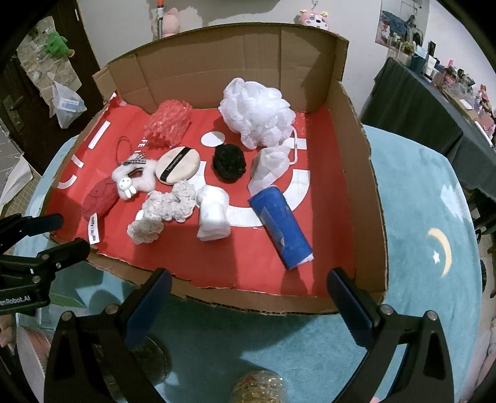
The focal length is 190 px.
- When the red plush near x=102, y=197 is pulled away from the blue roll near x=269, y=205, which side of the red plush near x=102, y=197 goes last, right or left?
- Right
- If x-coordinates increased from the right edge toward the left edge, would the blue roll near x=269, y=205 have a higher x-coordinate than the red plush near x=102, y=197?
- No
